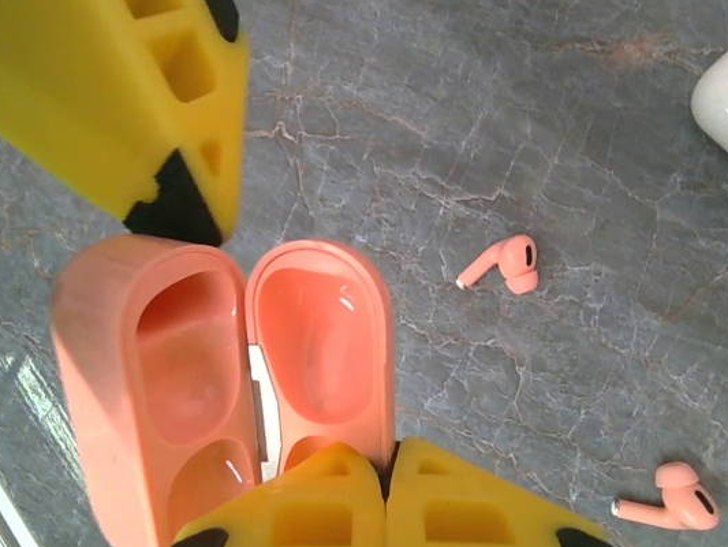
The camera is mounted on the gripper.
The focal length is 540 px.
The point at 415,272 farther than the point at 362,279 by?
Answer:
Around 146 millimetres
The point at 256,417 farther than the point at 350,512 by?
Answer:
Around 20 millimetres
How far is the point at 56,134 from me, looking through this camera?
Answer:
Around 89 millimetres
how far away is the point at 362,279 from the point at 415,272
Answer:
Around 148 millimetres
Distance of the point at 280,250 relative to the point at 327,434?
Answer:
Around 29 millimetres
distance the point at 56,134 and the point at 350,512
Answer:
Around 75 millimetres
